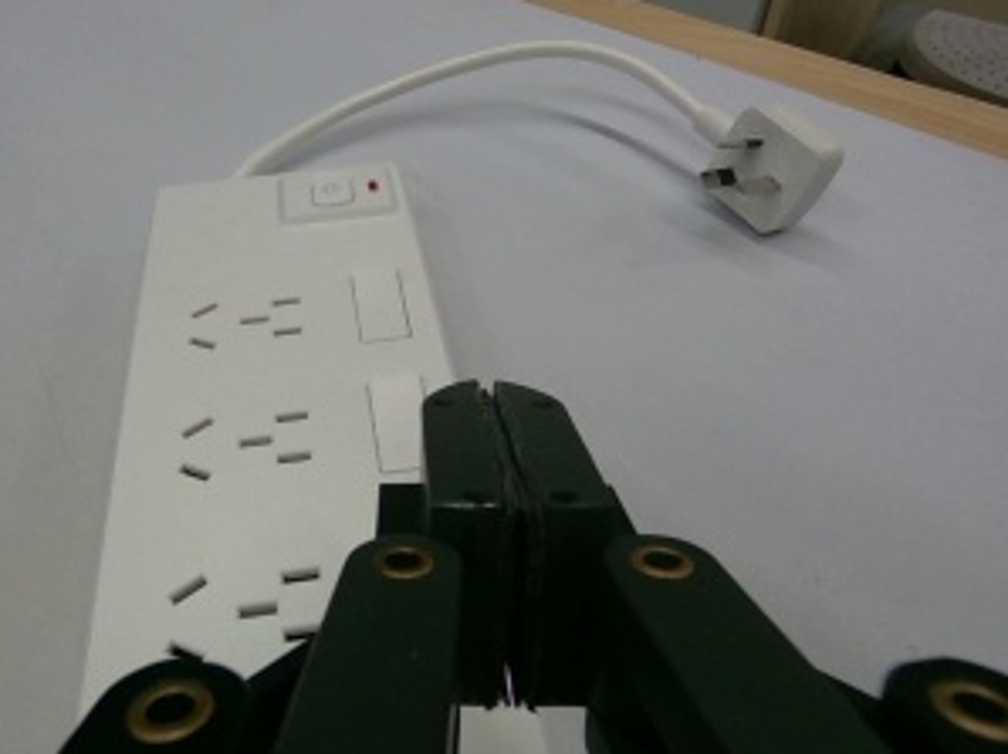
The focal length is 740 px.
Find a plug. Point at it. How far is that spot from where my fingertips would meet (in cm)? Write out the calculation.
Where the fingertips would meet: pixel (479, 438), depth ≈ 11.2 cm
Plug: pixel (772, 167), depth ≈ 25.2 cm
Forward = object depth - fingertip depth = 25.2 - 11.2 = 14.0 cm
Right of the fingertips ≈ 11.2 cm
Down from the fingertips ≈ -8.5 cm
Total distance = √(forward² + right² + down²) = √(14.0² + 11.2² + (-8.5)²) = 19.8 cm
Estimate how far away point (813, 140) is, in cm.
24.4
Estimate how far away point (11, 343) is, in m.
0.24
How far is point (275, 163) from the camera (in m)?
0.31
